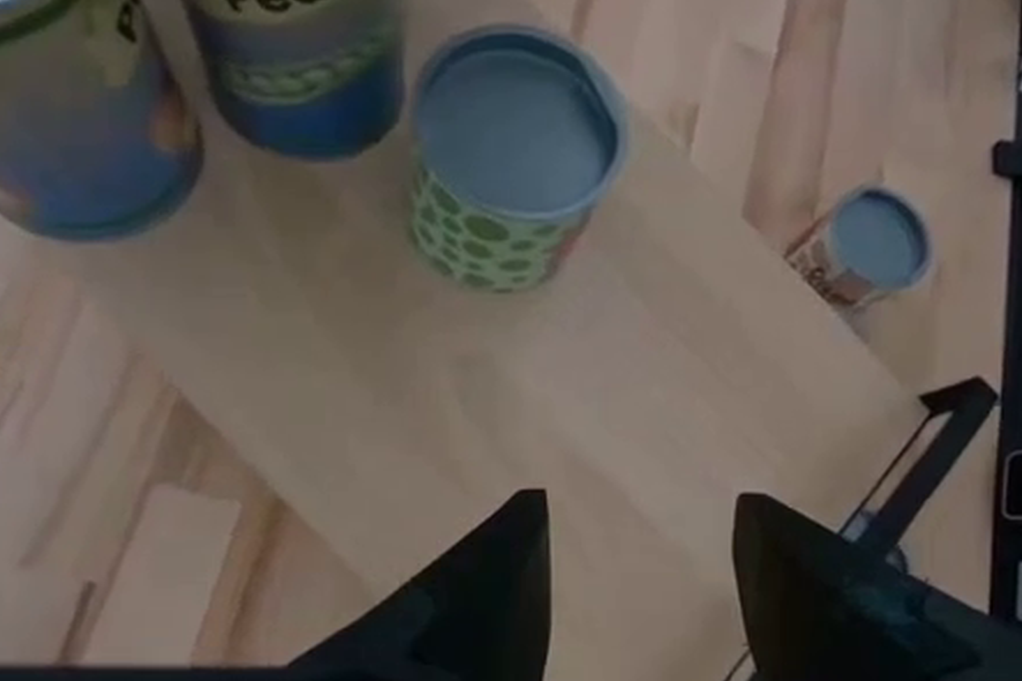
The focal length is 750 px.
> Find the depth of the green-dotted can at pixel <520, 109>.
Around 224 mm.
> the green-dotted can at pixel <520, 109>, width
Around 59 mm.
